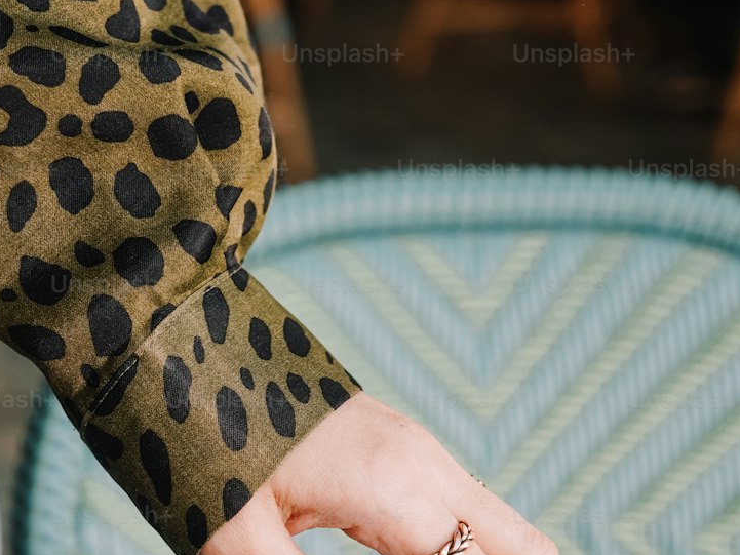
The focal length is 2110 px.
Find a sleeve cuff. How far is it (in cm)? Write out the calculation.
Position in the image: (212, 409)
Edge pixels: (139, 508), (286, 311)
Apparent span = √((286 - 139)² + (508 - 311)²) = 246 px
Actual span ≈ 8.6 cm
Distance from the camera = focal length × actual span / apparent span = 2110 × 8.6 / 246 = 73.8 cm
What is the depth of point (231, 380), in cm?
73.7
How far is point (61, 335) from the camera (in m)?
0.73
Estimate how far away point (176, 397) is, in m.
0.73
